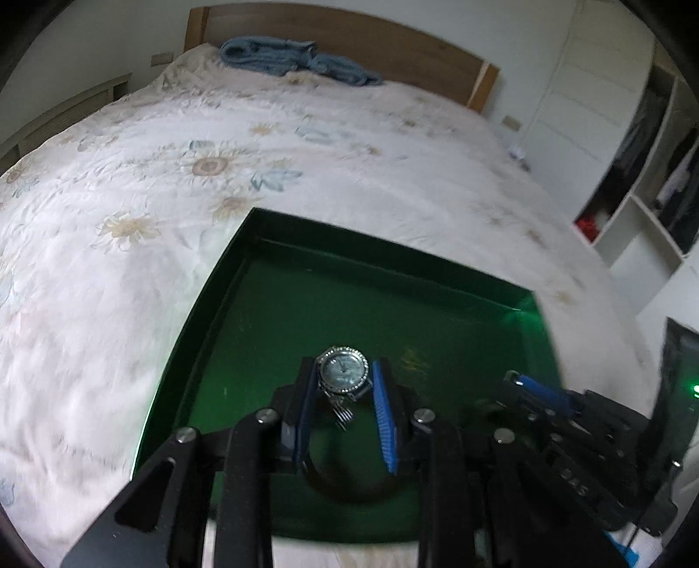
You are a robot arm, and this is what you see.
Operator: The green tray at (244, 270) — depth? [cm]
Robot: 20.4 centimetres
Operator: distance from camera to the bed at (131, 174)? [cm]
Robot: 25.9 centimetres
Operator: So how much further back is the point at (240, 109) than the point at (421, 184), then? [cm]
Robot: 10.9 centimetres
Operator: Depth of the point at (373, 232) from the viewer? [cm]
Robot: 28.0 centimetres
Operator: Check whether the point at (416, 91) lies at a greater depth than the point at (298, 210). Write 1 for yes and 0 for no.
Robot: 1
